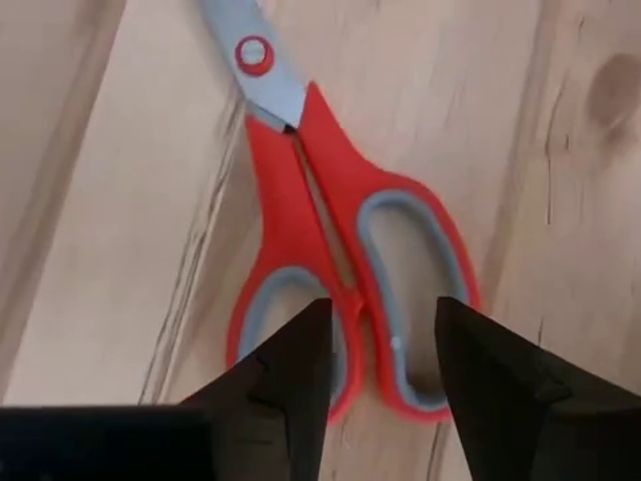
how far to strafe and how far to raise or lower to aim at the scissors near (291, 120)
Answer in millimeters.
Answer:
left by 27 millimeters / up by 44 millimeters
Distance the end effector must still advance to come level with the scissors near (291, 120) (millimeters)?
Answer:
about 36 millimeters
